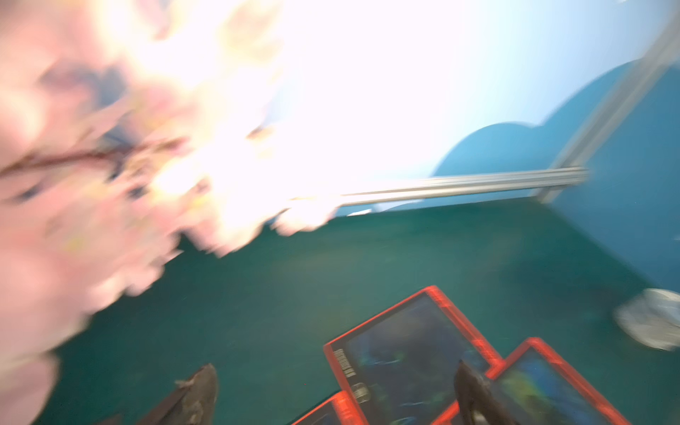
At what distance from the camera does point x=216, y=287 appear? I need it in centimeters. 37.8
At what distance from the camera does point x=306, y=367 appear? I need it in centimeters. 31.6
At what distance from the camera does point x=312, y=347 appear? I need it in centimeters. 33.4
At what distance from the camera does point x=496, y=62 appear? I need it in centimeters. 41.0
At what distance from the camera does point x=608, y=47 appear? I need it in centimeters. 43.7
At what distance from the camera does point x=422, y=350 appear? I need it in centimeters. 34.8
